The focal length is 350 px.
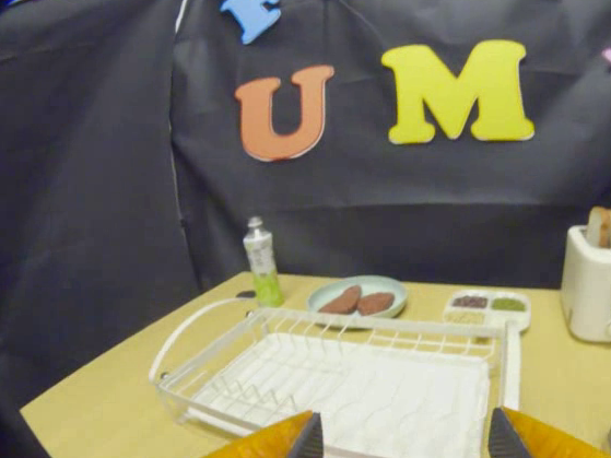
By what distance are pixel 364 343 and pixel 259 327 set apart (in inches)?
8.09

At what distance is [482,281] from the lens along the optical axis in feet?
2.528

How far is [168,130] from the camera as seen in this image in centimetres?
106.3

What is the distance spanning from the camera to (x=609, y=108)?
0.534m

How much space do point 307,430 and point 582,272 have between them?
0.499 metres

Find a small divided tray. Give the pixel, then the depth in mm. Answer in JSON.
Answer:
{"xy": [489, 308], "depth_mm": 581}

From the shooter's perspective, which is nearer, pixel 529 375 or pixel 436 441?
pixel 436 441

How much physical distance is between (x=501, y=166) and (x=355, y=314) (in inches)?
19.59

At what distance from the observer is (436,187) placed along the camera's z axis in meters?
0.788

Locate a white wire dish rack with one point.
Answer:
(345, 387)

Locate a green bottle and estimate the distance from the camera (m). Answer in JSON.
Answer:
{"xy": [263, 263], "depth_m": 0.741}

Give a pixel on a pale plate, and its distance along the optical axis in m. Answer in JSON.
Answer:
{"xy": [359, 295], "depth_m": 0.722}

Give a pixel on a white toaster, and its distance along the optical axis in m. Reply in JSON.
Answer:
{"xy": [606, 283], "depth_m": 0.359}

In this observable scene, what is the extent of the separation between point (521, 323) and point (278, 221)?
726mm

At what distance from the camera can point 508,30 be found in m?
0.616

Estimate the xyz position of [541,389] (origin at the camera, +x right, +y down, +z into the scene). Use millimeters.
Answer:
(287, 230, 324)

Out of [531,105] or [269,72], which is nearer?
[531,105]

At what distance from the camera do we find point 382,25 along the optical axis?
30.10 inches

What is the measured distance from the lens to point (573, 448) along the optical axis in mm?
68

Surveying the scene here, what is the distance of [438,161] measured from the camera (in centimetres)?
77.5

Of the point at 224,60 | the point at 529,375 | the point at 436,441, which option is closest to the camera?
the point at 436,441

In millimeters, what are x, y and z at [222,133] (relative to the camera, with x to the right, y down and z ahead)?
(-277, -343, 1057)
